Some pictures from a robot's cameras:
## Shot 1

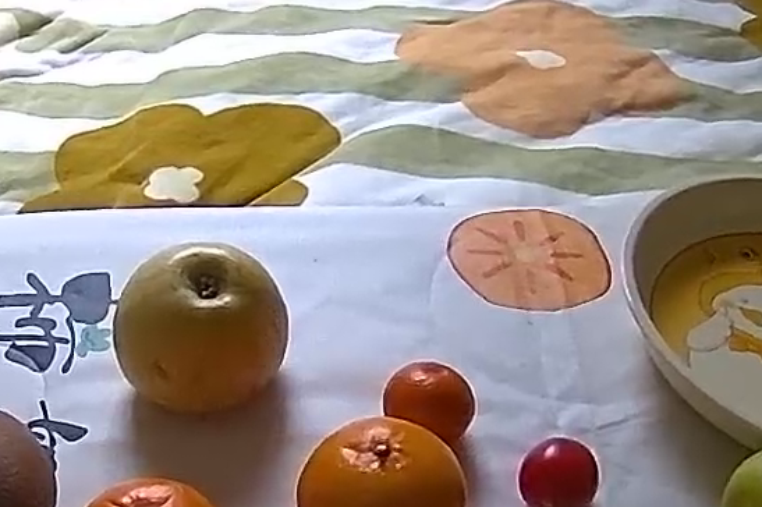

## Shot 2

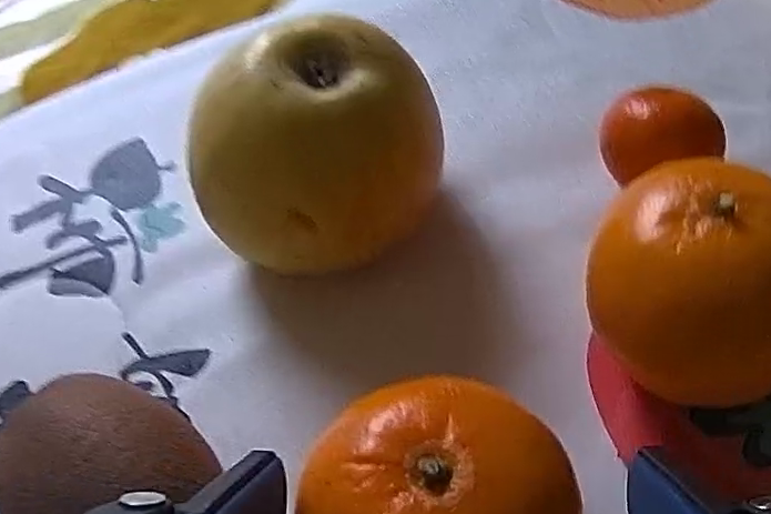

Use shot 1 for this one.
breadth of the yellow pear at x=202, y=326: 72 mm
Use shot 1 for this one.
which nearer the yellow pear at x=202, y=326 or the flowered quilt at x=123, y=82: The yellow pear
